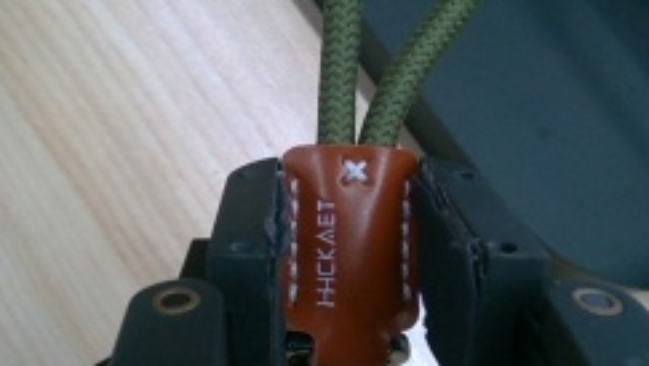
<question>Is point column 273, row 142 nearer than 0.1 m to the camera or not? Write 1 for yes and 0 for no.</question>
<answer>0</answer>
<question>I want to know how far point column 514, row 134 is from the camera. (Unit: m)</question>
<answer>0.256 m</answer>
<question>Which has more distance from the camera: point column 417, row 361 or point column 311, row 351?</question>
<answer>point column 417, row 361</answer>
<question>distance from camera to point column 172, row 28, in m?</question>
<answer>0.246 m</answer>
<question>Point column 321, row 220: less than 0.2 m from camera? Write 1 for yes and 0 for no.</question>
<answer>1</answer>
